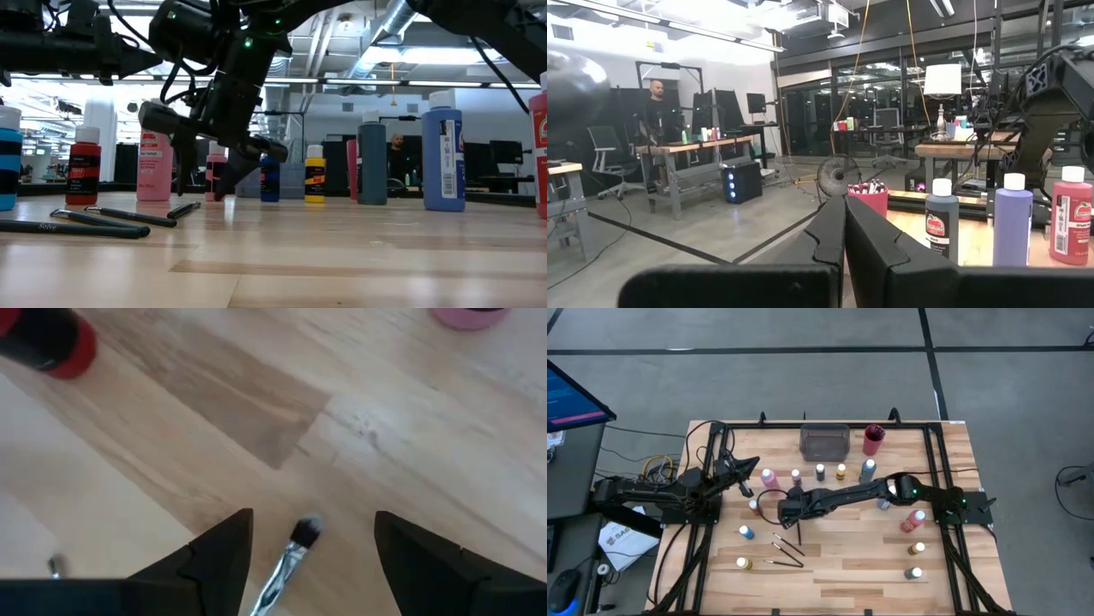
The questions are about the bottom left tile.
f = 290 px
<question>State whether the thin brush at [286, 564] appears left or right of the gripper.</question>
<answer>left</answer>
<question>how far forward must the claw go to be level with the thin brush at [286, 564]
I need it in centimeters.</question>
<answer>0.5 cm</answer>
